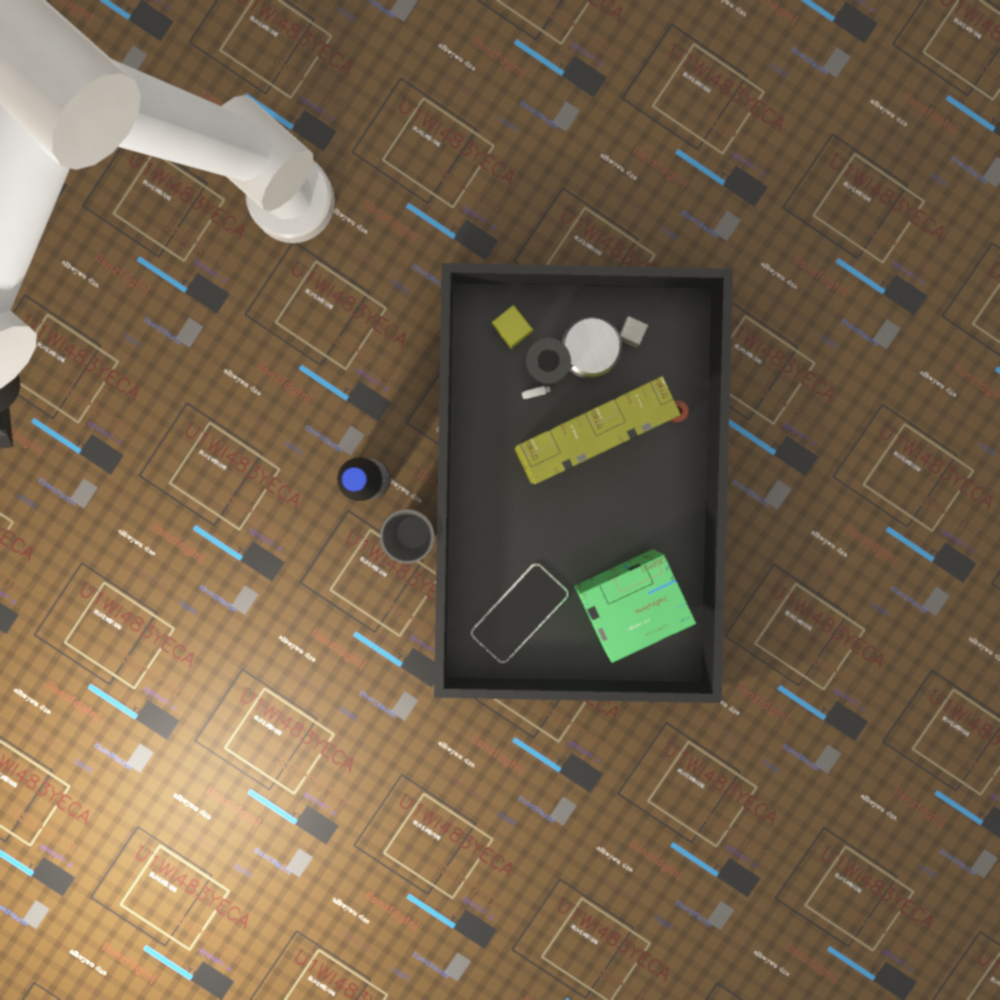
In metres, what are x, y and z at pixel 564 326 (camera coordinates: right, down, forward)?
(0.094, -0.252, 1.299)

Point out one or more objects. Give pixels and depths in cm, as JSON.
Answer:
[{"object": "box", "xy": [597, 430], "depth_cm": 113.9}]

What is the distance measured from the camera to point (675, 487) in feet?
4.286

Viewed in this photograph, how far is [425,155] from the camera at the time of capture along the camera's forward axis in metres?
1.295

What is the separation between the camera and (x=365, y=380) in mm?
1304

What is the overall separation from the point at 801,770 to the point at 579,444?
611 millimetres

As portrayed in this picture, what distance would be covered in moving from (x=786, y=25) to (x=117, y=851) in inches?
61.17

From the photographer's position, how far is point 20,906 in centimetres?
132.6

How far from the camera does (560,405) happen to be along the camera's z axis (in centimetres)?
130.3

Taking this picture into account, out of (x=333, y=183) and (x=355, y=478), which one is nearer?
(x=355, y=478)

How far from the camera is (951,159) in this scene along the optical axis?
1296mm

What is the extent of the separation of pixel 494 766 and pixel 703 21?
1.126 meters

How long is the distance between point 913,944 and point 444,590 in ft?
2.886

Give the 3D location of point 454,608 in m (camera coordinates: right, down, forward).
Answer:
(-0.067, 0.159, 1.311)

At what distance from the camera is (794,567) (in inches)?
51.69

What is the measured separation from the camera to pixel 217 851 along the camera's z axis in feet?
4.343
